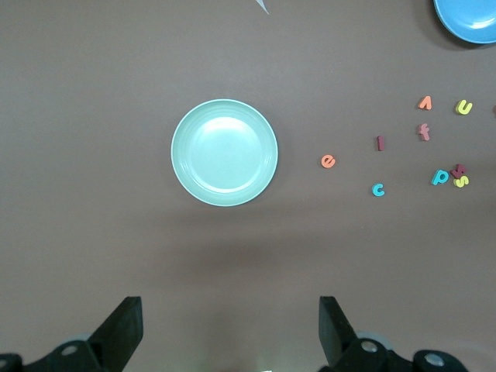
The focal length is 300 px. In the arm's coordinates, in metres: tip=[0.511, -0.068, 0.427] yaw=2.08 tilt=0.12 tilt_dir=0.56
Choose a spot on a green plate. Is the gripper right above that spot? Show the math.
Green plate: at (225, 143)
Where the gripper would land: (243, 176)
Offset right in the picture ~ -0.033 m
Offset up in the picture ~ 0.063 m
Picture right, in the arm's axes = (cos(yaw), sin(yaw)) = (cos(2.08), sin(2.08)) = (-0.487, 0.873)
Picture up, in the arm's axes = (-sin(yaw), cos(yaw)) = (-0.873, -0.487)
Move = offset right * picture right + offset up * picture up = -0.033 * (-0.487, 0.873) + 0.063 * (-0.873, -0.487) = (-0.039, -0.059) m
New position = tip + move = (0.511, -0.068) + (-0.039, -0.059) = (0.472, -0.127) m
Length of the move = sqrt((-0.039)**2 + (-0.059)**2) = 0.071 m
Lined up (within 0.02 m)? 0.071 >= 0.02, so no
